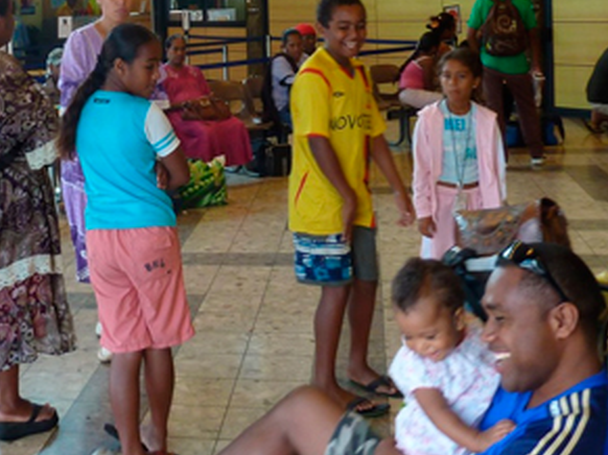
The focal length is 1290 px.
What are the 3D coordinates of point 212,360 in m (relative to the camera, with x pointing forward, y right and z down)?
(5.41, -0.38, 0.56)

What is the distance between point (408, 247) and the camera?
7794 mm

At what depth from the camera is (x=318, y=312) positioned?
15.5 feet

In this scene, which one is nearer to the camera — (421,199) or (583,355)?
(583,355)

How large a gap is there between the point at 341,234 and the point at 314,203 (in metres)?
0.14

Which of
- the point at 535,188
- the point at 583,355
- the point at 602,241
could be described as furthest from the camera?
the point at 535,188

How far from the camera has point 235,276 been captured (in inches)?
276

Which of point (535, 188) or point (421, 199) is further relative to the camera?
point (535, 188)

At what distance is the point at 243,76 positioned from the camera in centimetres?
1741

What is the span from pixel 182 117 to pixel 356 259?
501cm

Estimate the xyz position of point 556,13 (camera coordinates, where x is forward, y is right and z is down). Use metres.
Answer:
(14.32, 2.69, -2.30)

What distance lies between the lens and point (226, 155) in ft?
31.8

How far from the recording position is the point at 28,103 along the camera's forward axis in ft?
13.9

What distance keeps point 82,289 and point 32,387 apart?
1840 millimetres

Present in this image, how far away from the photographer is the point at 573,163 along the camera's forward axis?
10.9m

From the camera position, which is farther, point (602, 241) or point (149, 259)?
point (602, 241)

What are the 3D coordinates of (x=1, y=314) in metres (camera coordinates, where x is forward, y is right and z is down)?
(4.45, -1.06, 0.31)

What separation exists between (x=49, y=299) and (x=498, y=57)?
725cm

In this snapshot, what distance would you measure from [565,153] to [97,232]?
8297 mm

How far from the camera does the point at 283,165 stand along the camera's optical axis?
35.3 ft

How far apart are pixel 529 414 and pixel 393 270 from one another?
14.8 feet

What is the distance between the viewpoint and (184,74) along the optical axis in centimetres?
959

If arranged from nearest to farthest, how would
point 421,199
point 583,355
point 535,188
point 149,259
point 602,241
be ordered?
point 583,355, point 149,259, point 421,199, point 602,241, point 535,188
